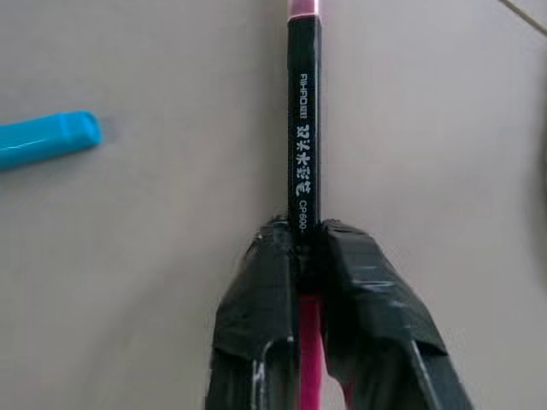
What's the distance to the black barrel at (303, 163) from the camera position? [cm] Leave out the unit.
9.2
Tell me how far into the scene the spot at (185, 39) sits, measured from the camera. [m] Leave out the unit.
0.107
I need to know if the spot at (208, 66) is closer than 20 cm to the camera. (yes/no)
yes
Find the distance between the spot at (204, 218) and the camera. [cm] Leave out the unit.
10.3
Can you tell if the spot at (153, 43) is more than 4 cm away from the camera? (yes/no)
yes
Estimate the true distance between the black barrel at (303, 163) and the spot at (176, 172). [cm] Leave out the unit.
4.0
